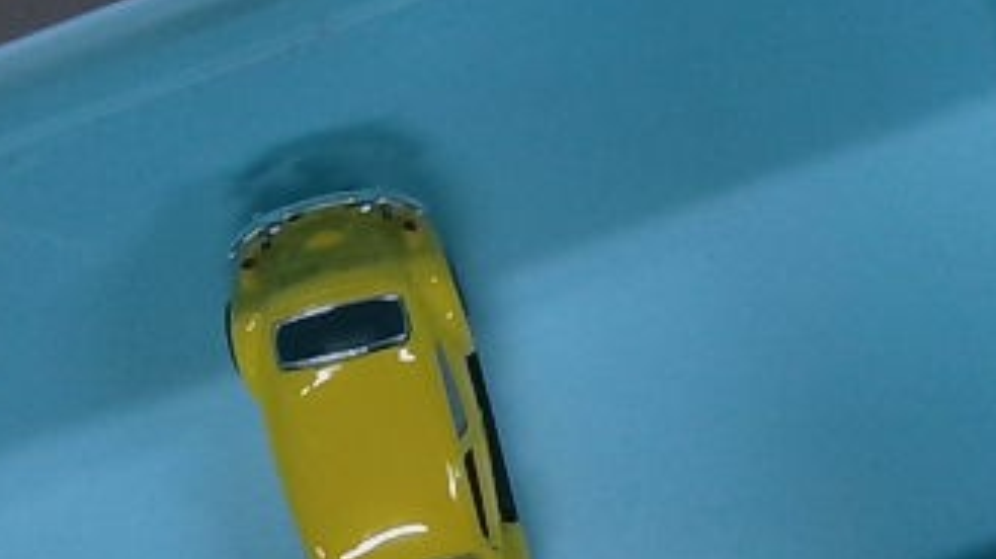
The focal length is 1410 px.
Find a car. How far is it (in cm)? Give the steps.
Location: (350, 341)
Endpoints: (280, 480), (493, 419)
Size in pixels = √((493 - 280)² + (480 - 419)²) = 222 px
Physical size ≈ 4.4 cm
Depth = focal length × physical size / size in pixels = 1410 × 4.4 / 222 = 27.9 cm
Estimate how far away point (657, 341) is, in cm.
30.2
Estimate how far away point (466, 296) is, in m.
0.297
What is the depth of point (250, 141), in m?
0.285
